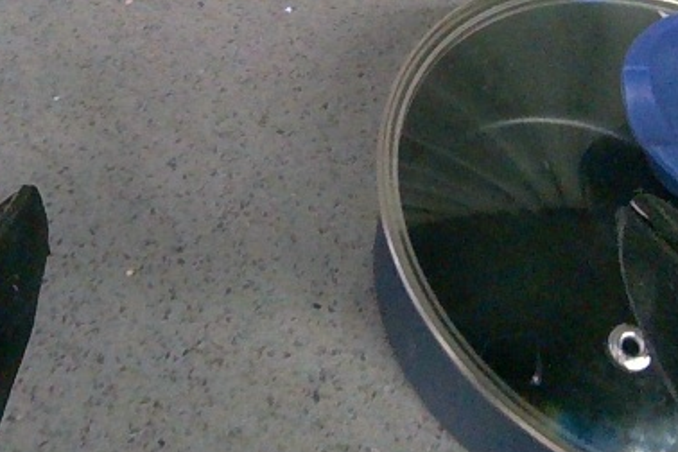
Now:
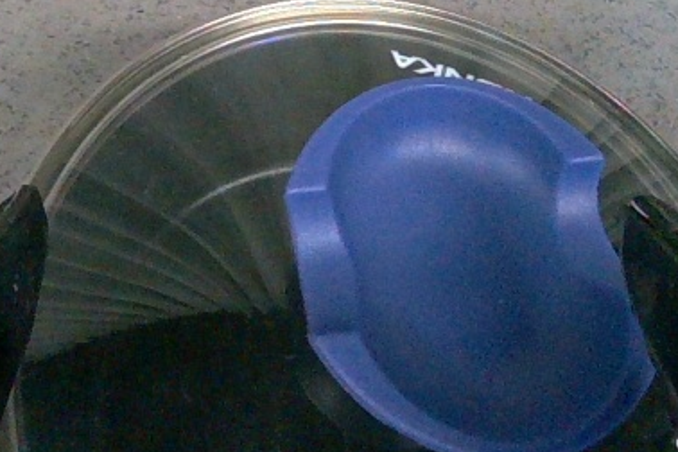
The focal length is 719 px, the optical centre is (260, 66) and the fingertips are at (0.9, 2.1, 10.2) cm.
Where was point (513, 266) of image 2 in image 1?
out of view
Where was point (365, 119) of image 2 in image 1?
[668, 33]
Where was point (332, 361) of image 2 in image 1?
[663, 157]
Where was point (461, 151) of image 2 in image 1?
out of view
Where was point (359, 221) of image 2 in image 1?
[667, 93]
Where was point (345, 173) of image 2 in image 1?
[656, 64]
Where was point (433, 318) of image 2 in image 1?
out of view
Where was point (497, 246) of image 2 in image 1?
out of view
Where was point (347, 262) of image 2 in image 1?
[663, 112]
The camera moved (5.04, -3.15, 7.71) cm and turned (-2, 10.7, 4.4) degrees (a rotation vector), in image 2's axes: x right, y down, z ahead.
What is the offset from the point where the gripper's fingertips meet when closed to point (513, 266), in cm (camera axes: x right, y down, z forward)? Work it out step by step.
Match in image 1: out of view, so can't triangulate
Depth by eye ≈ 11.3 cm
Right of the camera = (x - centre x) × depth / focal length = (513 - 260) × 11.3 / 719 = 4.0 cm
Down from the camera = (y - centre y) × depth / focal length = (266 - 66) × 11.3 / 719 = 3.1 cm
From the fingertips = (right, down, depth) - fingertips = (4.0, 3.1, 11.3) - (0.9, 2.1, 10.2) = (3.1, 1.0, 1.1) cm
Is that point where the fingertips would close? maybe
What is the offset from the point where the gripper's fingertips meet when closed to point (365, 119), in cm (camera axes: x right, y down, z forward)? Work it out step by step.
Match in image 1: (668, 33)
Lens distortion: small
Without the rotation = (668, 33) rotated by (2, -10.7, -4.4) degrees = (502, -12)
Parallax in x = 502 - 365 = 137 px
Pixels from centre = 502 - 260 = 242 px
Depth = (focal length × move right - pixels from centre × move ahead) / parallax = (719 × 5.04 - 242 × 7.71) / 137 = (3623.76 - 1865.82) / 137 = 1757.94 / 137 = 12.8 cm
Right of the camera = (x - centre x) × depth / focal length = (365 - 260) × 12.8 / 719 = 1.9 cm
Down from the camera = (y - centre y) × depth / focal length = (119 - 66) × 12.8 / 719 = 0.9 cm
From the fingertips = (right, down, depth) - fingertips = (1.9, 0.9, 12.8) - (0.9, 2.1, 10.2) = (1.0, -1.2, 2.6) cm
Is that point where the fingertips would close? no
